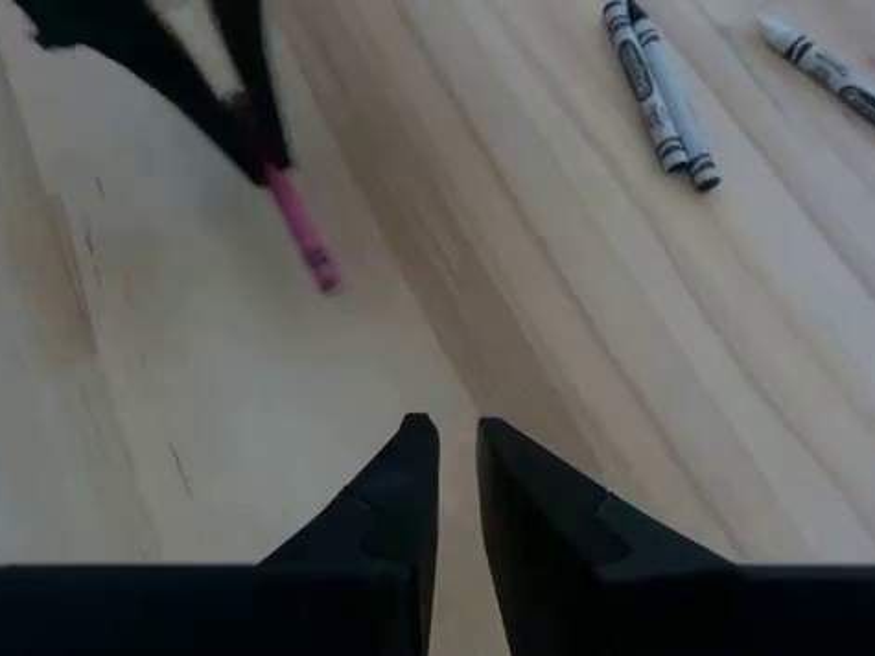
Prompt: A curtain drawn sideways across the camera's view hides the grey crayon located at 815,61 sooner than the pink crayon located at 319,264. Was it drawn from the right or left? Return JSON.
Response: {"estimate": "right"}

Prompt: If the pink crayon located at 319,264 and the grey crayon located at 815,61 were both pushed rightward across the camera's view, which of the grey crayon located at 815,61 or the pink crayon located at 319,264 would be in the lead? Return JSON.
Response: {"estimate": "the grey crayon"}

